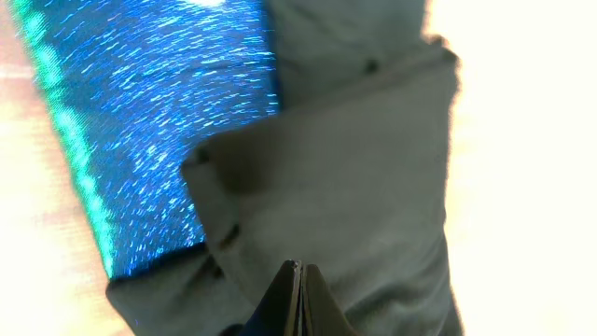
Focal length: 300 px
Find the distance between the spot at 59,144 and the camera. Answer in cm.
20.3 centimeters
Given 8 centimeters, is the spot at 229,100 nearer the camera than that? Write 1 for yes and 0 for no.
0
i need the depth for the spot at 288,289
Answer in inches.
2.9 inches
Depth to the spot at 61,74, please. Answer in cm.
16.1 centimeters
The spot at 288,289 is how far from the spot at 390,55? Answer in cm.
20.6 centimeters
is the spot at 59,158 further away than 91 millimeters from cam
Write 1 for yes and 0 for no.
1
